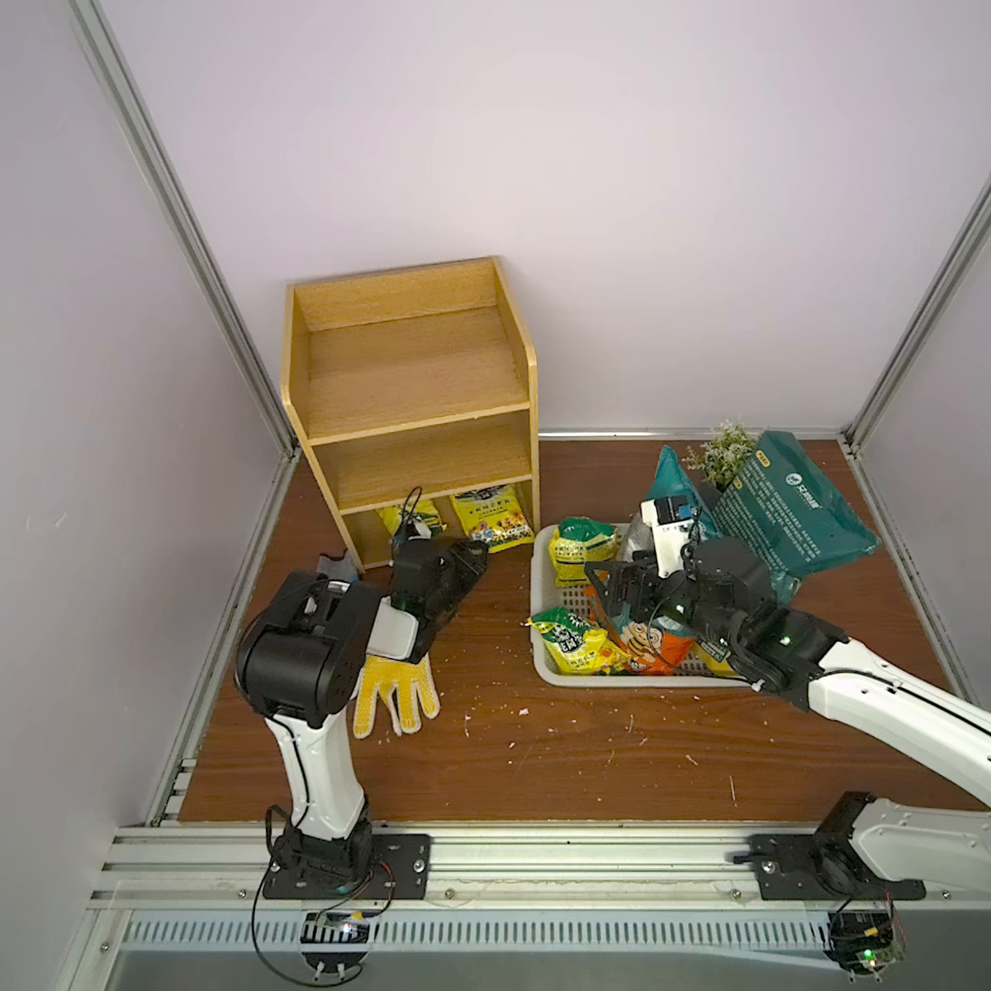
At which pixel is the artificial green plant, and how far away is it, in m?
(721, 458), 0.968 m
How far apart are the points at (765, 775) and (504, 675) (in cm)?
39.2
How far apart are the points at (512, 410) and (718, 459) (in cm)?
36.3
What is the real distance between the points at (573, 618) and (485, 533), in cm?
27.0
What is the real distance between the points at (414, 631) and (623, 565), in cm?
27.9
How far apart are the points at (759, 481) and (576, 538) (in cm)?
28.4
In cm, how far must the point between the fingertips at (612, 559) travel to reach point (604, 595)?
7.8
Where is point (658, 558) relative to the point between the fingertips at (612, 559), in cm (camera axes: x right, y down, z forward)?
4.1, -1.2, -9.2
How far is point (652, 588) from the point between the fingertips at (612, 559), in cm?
10.3
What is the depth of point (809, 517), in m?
0.756
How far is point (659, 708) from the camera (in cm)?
88.2
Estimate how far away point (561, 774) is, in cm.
83.1
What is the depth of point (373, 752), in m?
0.854
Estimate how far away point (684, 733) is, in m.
0.859
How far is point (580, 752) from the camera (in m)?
0.846
